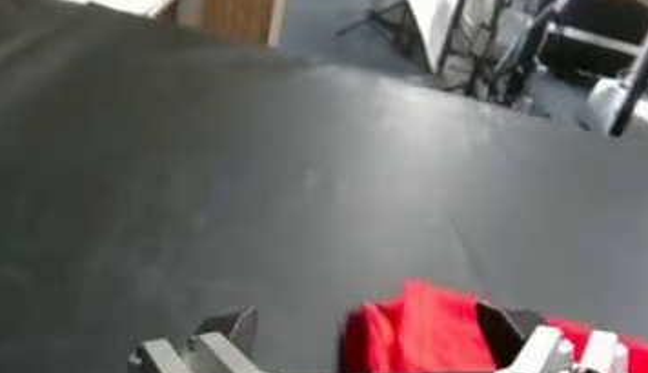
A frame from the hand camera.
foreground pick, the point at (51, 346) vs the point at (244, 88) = The point at (51, 346)
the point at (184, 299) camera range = 28.0 centimetres
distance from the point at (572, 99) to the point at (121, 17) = 334.5 centimetres
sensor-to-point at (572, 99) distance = 344.9 centimetres
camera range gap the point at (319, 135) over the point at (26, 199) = 14.0 centimetres
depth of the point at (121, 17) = 56.1 centimetres
